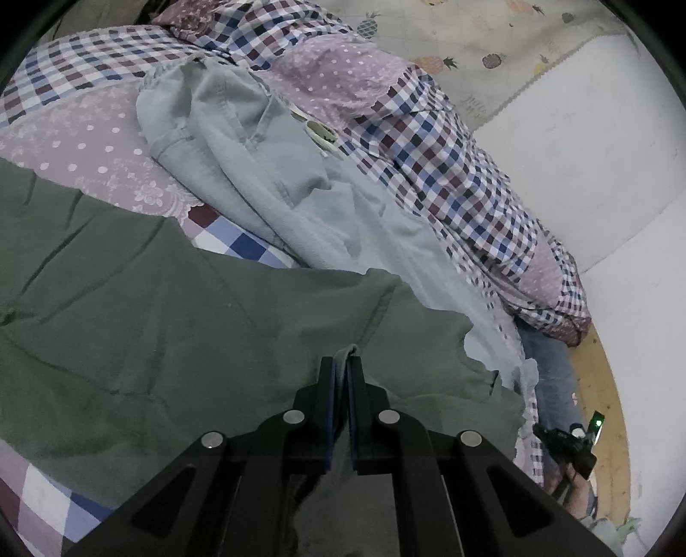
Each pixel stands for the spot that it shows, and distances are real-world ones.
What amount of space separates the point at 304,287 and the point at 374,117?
1.551 ft

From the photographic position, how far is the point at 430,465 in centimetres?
5.4

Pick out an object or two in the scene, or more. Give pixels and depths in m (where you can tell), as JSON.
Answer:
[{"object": "yellow floor", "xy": [600, 386]}, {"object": "dark green garment", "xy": [172, 326], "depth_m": 0.126}, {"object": "green light", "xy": [598, 423]}, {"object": "pale blue garment", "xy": [240, 142], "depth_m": 0.207}]

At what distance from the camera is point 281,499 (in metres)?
0.05

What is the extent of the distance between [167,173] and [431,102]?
631mm

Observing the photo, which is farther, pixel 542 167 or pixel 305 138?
pixel 542 167

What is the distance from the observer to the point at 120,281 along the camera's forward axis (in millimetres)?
114

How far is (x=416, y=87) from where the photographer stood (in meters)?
0.47

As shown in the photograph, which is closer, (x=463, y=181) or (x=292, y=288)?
(x=292, y=288)

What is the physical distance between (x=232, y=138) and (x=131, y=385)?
0.719 feet

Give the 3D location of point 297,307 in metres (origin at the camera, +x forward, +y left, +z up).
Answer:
(0.185, 0.028, -0.008)

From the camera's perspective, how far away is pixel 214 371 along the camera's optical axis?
130 millimetres

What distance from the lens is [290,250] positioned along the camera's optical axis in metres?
0.22

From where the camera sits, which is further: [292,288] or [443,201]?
[443,201]

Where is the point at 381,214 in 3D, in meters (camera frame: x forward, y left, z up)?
(0.376, -0.066, 0.121)

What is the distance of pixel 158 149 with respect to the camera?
0.16 metres

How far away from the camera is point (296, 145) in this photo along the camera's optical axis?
0.25 metres

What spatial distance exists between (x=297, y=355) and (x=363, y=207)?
0.21 m
